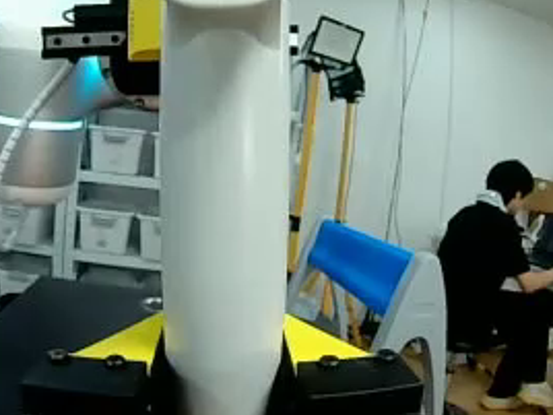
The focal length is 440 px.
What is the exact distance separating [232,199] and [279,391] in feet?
0.14

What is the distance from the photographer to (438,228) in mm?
3060

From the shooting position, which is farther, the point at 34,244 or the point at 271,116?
the point at 34,244

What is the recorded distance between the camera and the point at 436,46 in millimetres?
2945

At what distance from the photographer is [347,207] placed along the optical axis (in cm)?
288.0

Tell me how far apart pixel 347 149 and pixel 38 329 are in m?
1.98

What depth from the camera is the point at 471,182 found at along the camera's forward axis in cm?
310.2

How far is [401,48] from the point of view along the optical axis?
2.88 meters

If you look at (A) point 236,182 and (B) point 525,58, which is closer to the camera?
(A) point 236,182

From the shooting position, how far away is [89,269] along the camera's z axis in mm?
2343

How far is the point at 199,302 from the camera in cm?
7.3

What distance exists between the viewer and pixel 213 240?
70mm

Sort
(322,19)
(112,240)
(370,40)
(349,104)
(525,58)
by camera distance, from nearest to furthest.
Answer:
(322,19) < (112,240) < (349,104) < (370,40) < (525,58)

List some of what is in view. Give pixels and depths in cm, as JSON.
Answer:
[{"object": "white pipette", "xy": [221, 259], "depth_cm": 7.1}]

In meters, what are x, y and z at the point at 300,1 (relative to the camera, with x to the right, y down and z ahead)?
(0.185, -1.375, 2.692)

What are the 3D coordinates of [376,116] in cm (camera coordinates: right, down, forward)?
(69.1, -60.5, 287.7)

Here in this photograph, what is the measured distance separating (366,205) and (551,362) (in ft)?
5.34

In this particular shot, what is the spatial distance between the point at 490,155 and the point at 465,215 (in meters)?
1.72
